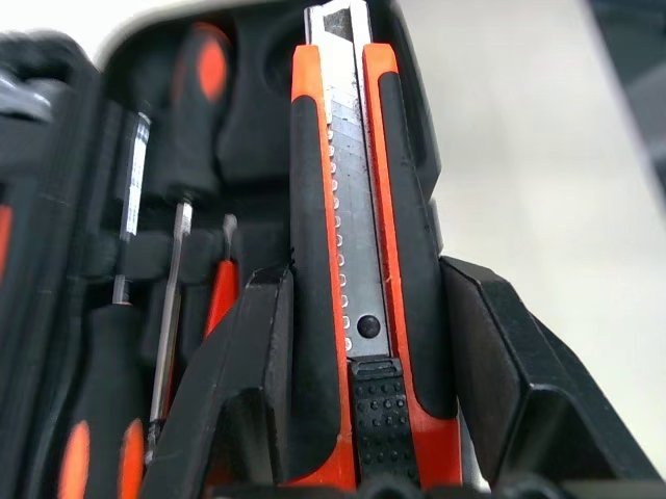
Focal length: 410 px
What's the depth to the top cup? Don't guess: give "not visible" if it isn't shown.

not visible

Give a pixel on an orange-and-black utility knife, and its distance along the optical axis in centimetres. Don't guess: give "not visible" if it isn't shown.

column 355, row 259, 10.2 centimetres

